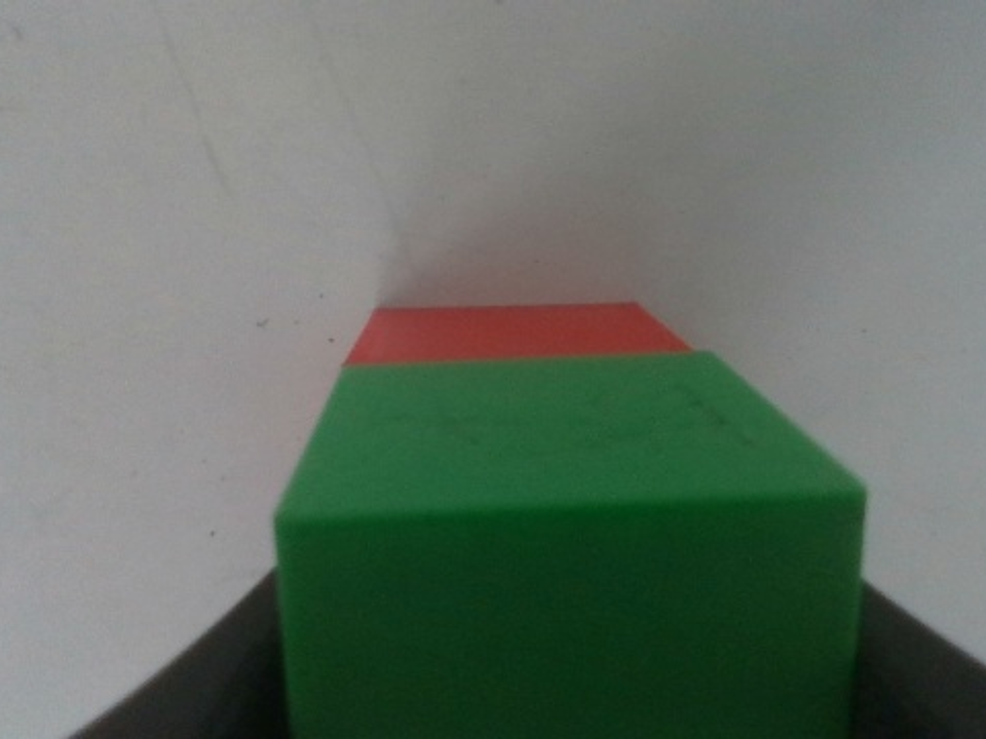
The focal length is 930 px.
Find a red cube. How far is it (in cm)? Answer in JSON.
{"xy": [510, 333], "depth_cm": 15.8}
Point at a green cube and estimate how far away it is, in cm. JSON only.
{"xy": [572, 536], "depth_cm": 8.4}
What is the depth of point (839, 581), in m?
0.089
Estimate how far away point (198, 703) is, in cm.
8.0
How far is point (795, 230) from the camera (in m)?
0.171
